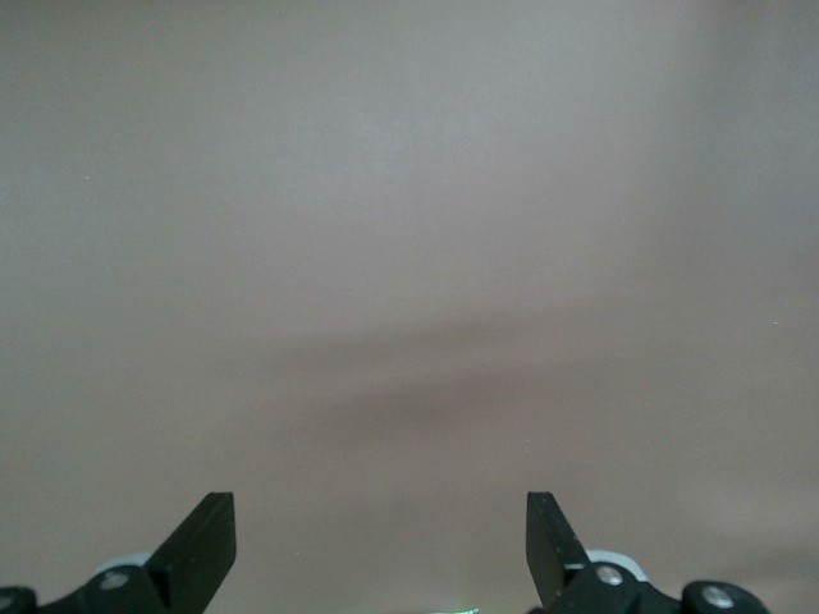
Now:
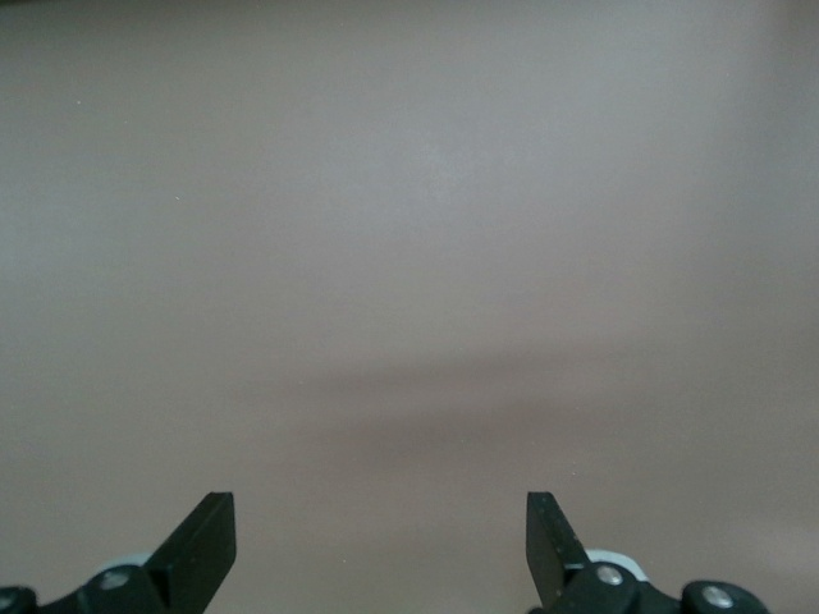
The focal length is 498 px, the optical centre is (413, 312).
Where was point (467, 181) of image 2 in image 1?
[406, 152]
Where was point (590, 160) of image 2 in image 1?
[533, 128]
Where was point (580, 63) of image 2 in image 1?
[520, 23]
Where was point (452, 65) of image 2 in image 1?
[384, 27]
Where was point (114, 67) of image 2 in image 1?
out of view
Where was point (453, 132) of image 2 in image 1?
[389, 100]
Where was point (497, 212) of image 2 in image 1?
[438, 186]
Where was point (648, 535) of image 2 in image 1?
[600, 507]
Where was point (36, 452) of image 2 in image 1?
out of view
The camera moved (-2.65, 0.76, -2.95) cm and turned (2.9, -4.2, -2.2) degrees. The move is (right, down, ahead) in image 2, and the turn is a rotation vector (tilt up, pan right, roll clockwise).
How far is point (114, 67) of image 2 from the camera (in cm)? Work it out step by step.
In image 1: out of view, so can't triangulate
Depth ≈ 61.4 cm
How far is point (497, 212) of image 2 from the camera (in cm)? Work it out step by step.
In image 1: (438, 186)
Lens distortion: small
Corrected for the turn = (438, 186) rotated by (-2.9, 4.2, 2.2) degrees = (479, 214)
Shift in x = 479 − 497 = -18 px
Pixels from centre = 479 − 413 = 66 px
Depth = (focal length × move right − pixels from centre × move ahead) / shift = (498 × (-2.65) − 66 × (-2.95)) / (-18) = (-1319.7 − (-194.7)) / (-18) = -1125 / (-18) = 62.5 cm
